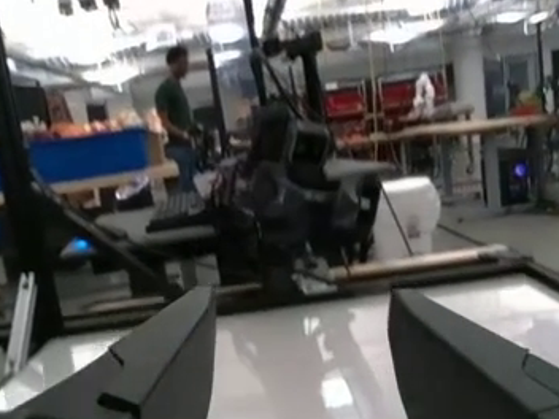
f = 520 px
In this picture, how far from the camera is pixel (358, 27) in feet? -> 14.9 feet.
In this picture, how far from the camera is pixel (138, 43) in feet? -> 14.0 feet.
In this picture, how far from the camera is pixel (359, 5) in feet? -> 14.7 feet.
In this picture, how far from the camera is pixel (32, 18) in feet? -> 13.2 feet.
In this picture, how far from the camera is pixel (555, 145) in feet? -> 13.2 feet.
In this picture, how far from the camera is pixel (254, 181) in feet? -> 2.0 feet.
